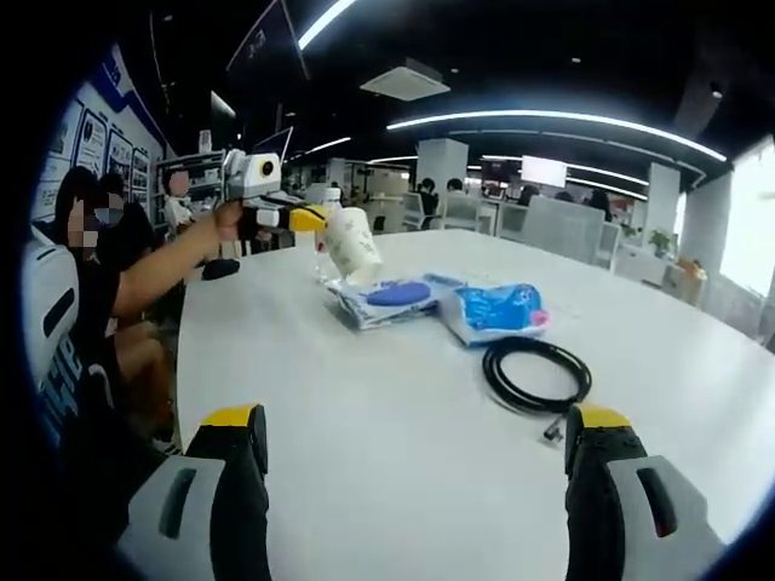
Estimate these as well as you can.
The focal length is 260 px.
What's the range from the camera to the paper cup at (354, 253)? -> 31.5 cm
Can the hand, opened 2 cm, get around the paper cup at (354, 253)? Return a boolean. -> false
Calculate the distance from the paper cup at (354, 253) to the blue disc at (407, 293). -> 13.1 cm
